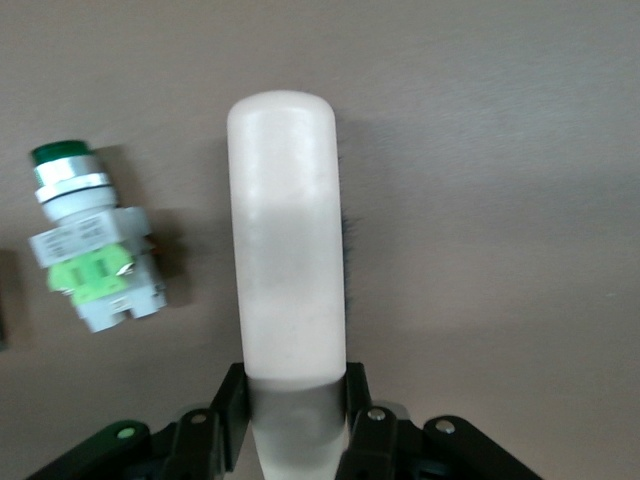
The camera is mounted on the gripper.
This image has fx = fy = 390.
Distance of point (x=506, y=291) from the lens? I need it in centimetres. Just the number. 19
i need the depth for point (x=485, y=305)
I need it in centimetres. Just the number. 19
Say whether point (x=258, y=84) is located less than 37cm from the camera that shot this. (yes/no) Yes
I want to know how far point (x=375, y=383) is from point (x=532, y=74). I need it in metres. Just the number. 0.16
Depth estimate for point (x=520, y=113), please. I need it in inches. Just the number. 7
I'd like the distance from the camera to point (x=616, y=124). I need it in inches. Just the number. 7
